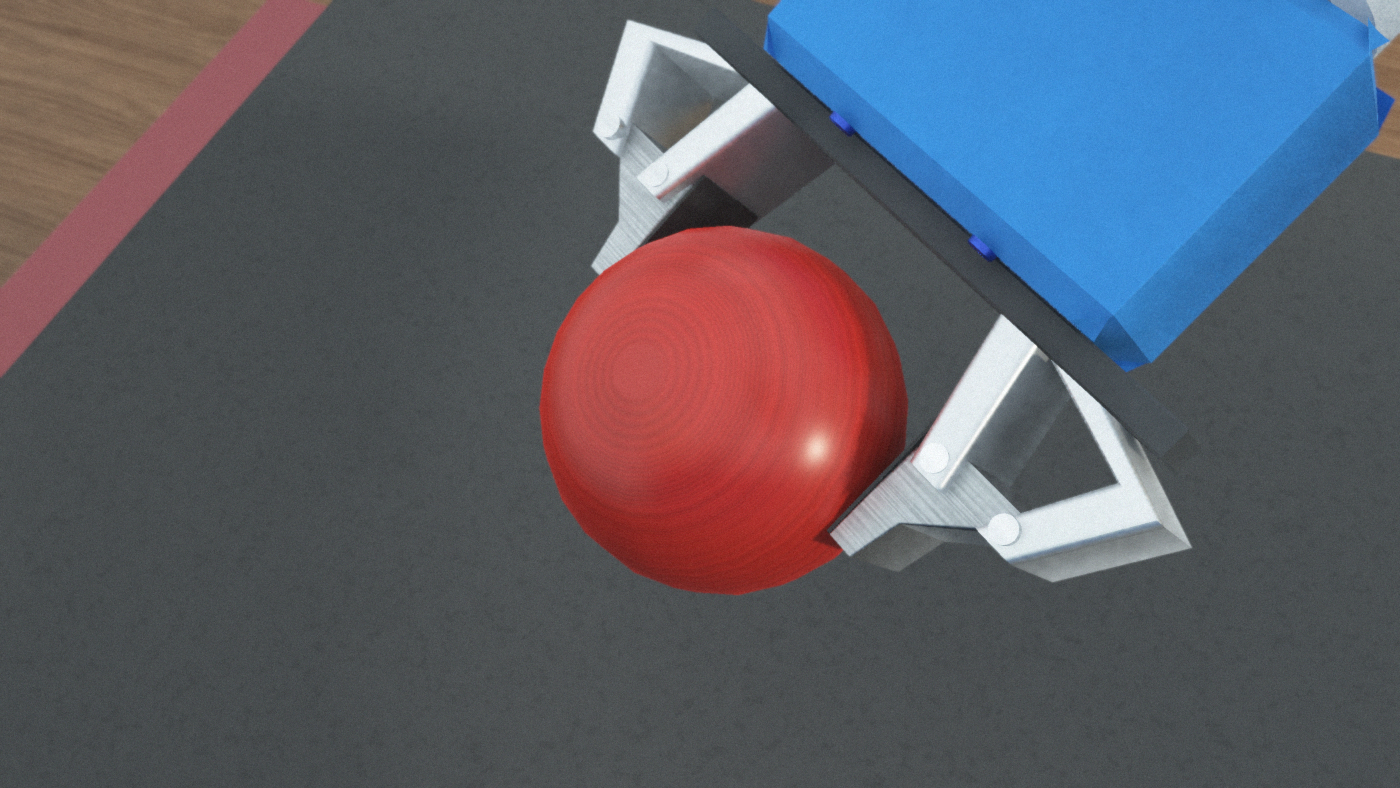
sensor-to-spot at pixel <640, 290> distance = 21.5cm
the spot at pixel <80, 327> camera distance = 37.6cm
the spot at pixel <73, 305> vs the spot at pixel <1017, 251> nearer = the spot at pixel <1017, 251>
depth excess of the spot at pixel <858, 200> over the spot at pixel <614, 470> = 19.3cm
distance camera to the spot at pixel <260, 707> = 30.9cm
